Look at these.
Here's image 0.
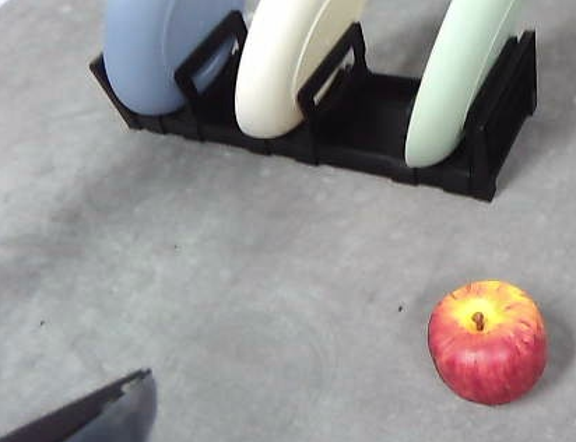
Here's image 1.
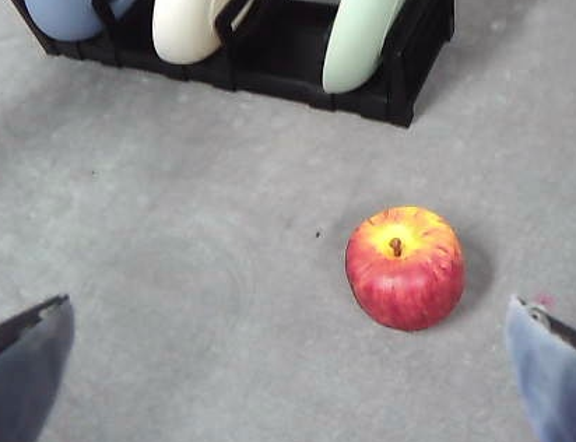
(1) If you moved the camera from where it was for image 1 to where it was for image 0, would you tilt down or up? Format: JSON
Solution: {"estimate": "up"}
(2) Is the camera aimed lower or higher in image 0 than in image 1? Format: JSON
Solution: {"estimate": "higher"}
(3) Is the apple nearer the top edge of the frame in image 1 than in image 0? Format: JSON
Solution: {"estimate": "yes"}
